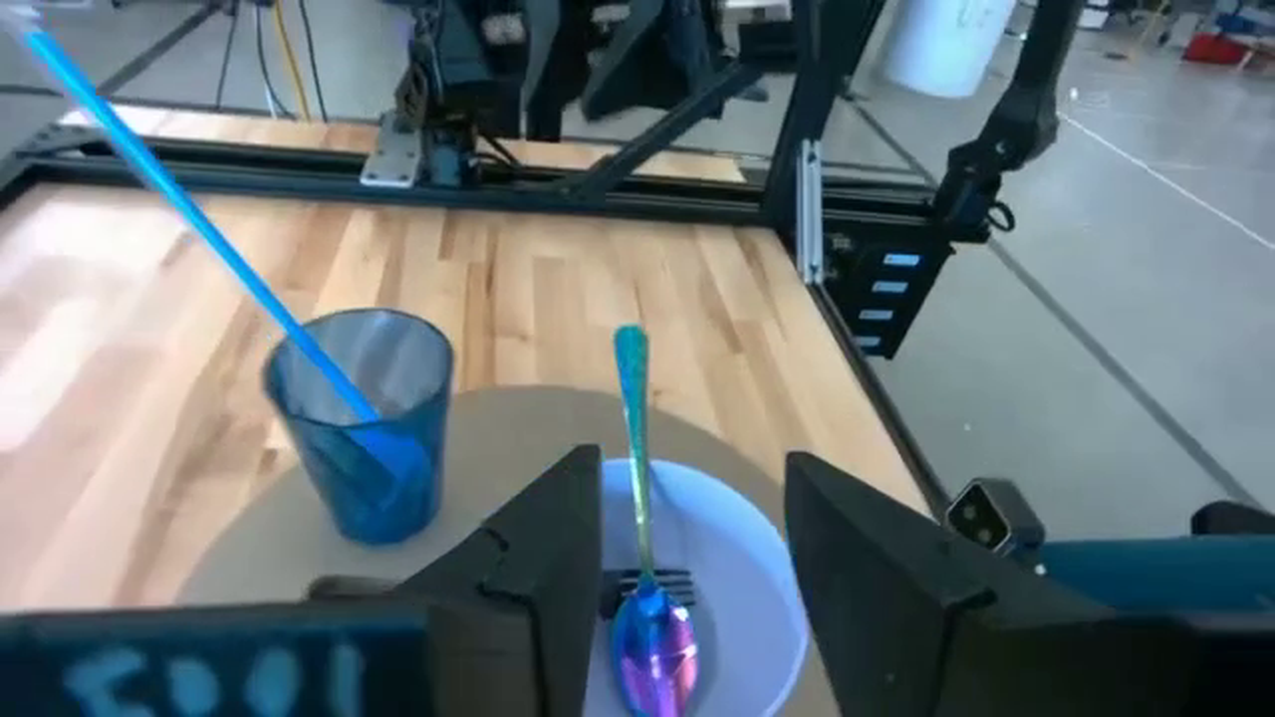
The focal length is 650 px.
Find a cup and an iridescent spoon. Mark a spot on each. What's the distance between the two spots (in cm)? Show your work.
Cup: at (369, 461), depth ≈ 31.4 cm
Iridescent spoon: at (652, 634), depth ≈ 31.4 cm
Offset in the image plane ≈ 16.2 cm
Depth offset = 31.4 − 31.4 = 0.0 cm
Straight-line distance = √(offset in the image plane² + depth offset²) = √(16.2² + 0.0²) = 16.2 cm
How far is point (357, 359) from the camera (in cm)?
35.8
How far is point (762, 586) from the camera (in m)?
0.324
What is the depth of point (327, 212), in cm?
61.7
